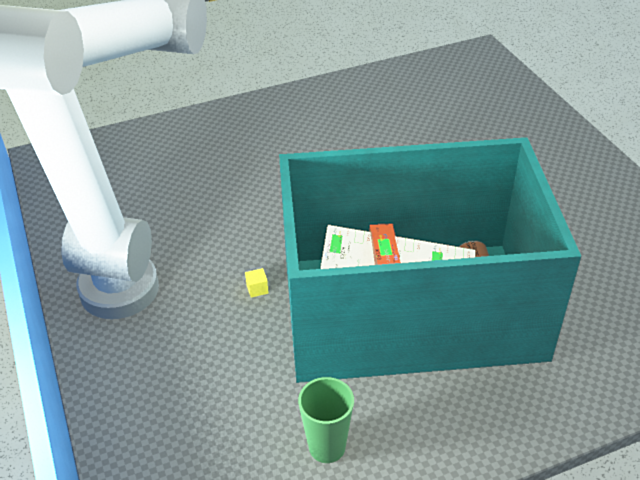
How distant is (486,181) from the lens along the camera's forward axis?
50.88 inches

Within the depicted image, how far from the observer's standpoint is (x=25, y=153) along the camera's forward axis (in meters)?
1.61

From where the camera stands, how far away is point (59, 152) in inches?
41.33

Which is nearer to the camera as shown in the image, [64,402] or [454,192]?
[64,402]

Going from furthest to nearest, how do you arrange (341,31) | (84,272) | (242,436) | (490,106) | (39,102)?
1. (341,31)
2. (490,106)
3. (84,272)
4. (242,436)
5. (39,102)

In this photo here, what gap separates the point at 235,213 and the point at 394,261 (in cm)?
36.0

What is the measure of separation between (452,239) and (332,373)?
33.5cm

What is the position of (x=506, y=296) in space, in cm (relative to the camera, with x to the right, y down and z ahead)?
(25.2, 7.6, 110.9)

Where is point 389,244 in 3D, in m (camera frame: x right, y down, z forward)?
(0.107, 0.007, 1.267)

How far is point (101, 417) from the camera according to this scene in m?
1.16

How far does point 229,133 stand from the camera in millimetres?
1648

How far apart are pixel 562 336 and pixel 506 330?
5.67 inches

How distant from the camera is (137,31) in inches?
44.53

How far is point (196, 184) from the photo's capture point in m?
1.53

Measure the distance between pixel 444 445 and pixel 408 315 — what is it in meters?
0.18

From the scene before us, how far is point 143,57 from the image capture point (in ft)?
10.85

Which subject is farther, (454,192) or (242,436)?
(454,192)
